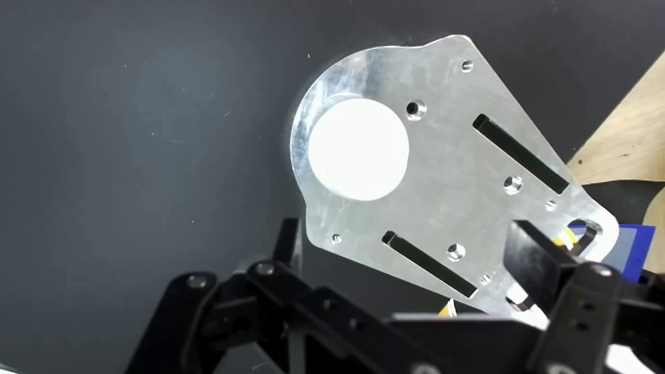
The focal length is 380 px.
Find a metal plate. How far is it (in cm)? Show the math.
Position in the image: (449, 206)
Opposite edges: (348, 258), (526, 114)
Apparent size = √((526 - 348)² + (258 - 114)²) = 229 px
Physical size ≈ 17.5 cm
Depth = focal length · physical size / apparent size = 380 · 17.5 / 229 = 29.0 cm
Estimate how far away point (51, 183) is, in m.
0.293
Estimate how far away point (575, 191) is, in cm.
30.7
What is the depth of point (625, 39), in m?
0.296
